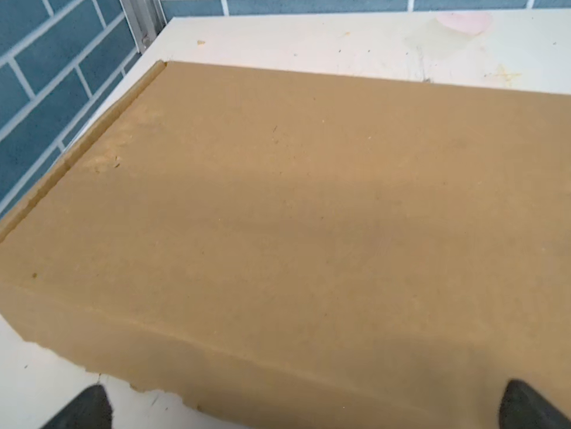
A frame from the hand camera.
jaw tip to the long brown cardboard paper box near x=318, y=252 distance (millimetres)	63
